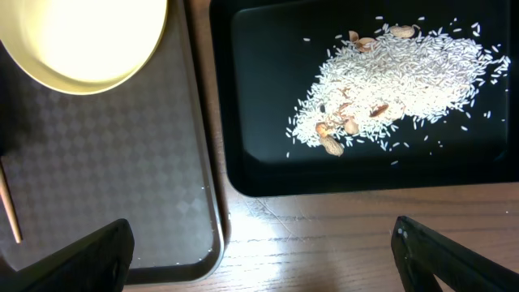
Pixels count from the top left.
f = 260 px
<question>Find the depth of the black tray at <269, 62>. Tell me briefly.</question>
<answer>Roughly 25.8cm from the viewpoint.</answer>
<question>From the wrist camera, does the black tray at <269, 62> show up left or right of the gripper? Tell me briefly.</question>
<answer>Right, I think.</answer>
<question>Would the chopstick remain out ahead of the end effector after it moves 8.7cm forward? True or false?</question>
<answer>True.</answer>
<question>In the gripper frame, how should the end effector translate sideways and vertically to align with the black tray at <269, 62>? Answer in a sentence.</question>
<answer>Shift 1.1cm right and 3.8cm up.</answer>
